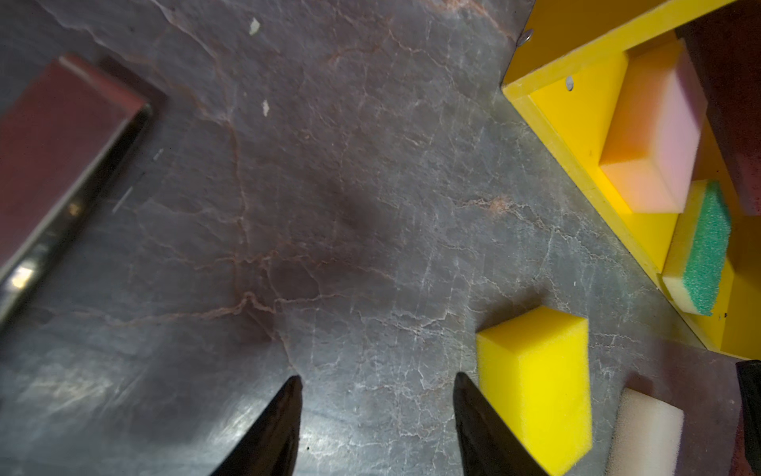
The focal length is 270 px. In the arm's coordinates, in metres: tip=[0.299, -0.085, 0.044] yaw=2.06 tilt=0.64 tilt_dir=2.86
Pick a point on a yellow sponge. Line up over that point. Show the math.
Yellow sponge: pixel (535, 387)
Going straight down, the gripper lands at: (339, 350)
Offset right in the picture ≈ 0.103 m
Offset up in the picture ≈ -0.029 m
Picture right, in the arm's axes = (cos(yaw), sin(yaw)) = (cos(2.06), sin(2.06)) = (-0.470, 0.883)
Picture up, in the arm's axes = (-sin(yaw), cos(yaw)) = (-0.883, -0.470)
Move = offset right × picture right + offset up × picture up = 0.103 × (-0.470, 0.883) + (-0.029) × (-0.883, -0.470) = (-0.023, 0.105) m
Target = tip + move = (0.299, -0.085) + (-0.023, 0.105) = (0.276, 0.020) m
Distance to move = √((-0.023)² + 0.105²) = 0.107 m
Lined up already (within 0.02 m)? 0.107 ≥ 0.02, so no
